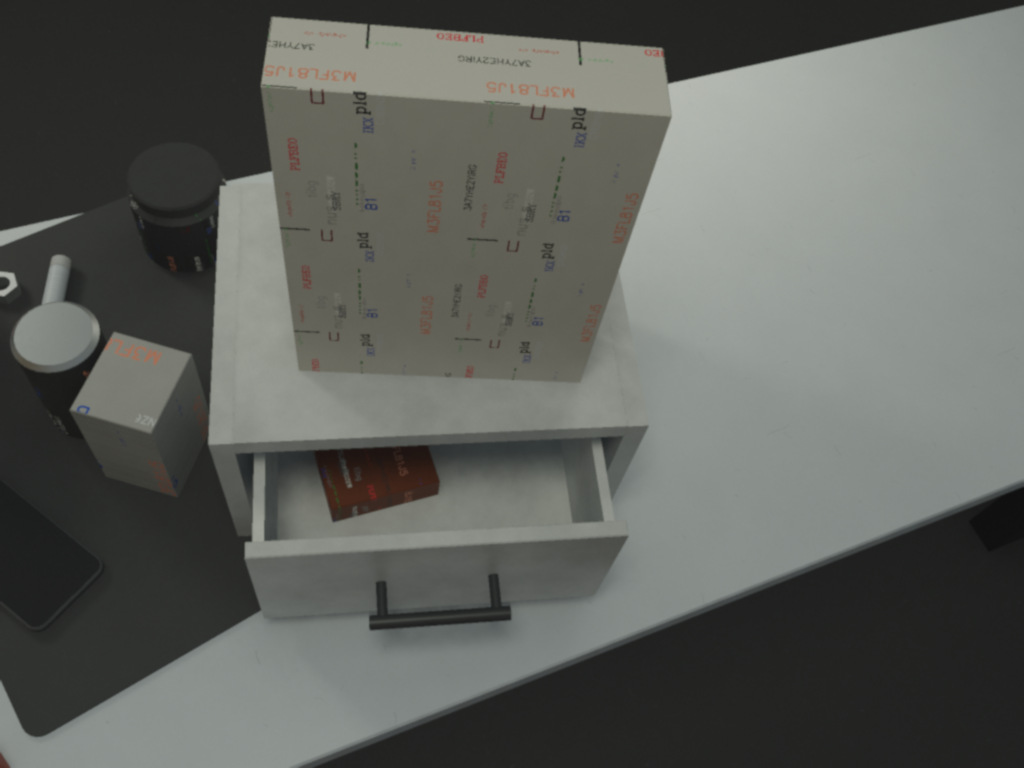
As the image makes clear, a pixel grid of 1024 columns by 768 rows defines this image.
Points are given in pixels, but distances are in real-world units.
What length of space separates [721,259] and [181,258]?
54.3cm

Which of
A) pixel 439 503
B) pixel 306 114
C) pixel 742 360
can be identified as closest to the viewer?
pixel 306 114

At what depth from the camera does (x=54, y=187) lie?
6.225 ft

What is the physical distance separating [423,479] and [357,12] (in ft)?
5.509

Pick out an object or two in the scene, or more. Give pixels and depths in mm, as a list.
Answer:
- box (455, 193): 569 mm

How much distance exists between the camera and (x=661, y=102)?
0.523m

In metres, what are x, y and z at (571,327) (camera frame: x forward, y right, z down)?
(0.691, 0.041, -0.039)

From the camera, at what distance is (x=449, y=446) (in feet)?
2.916

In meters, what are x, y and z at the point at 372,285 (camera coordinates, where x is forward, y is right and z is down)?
(0.644, -0.089, -0.063)

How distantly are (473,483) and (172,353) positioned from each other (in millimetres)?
271

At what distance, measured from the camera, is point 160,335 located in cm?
93.3

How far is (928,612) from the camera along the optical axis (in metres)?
1.669

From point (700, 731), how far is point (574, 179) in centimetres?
118.8

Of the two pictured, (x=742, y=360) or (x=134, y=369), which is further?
(x=742, y=360)

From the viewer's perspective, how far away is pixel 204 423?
870 mm

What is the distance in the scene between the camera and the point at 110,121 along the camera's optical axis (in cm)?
199.3

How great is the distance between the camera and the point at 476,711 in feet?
4.939

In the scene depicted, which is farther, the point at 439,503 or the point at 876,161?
the point at 876,161
